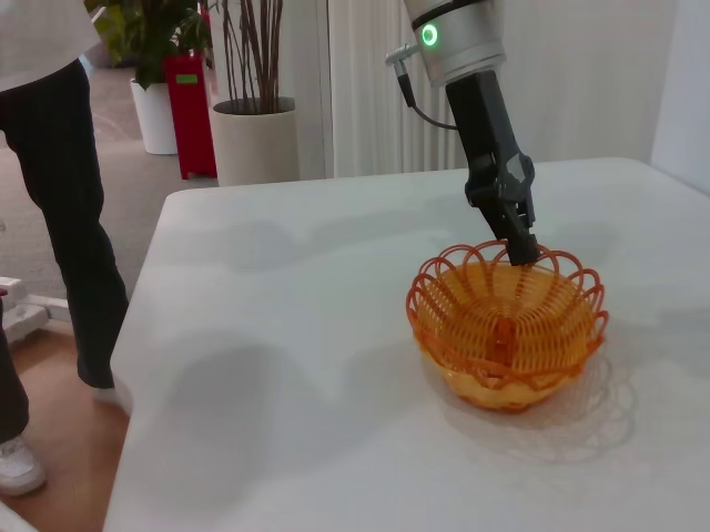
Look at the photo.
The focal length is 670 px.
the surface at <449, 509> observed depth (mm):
332
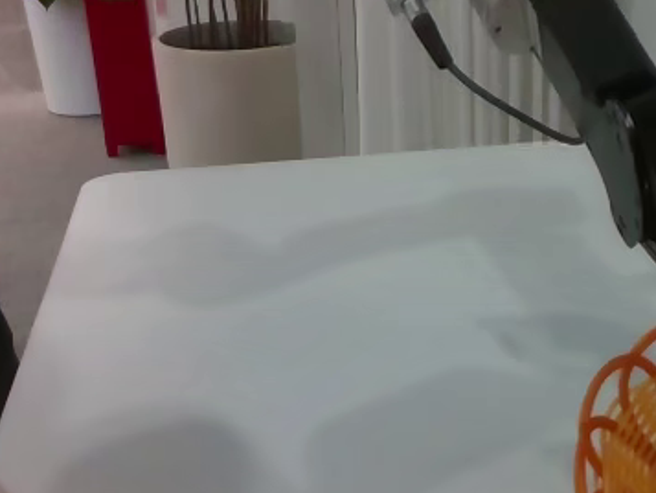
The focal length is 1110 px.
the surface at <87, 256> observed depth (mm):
683
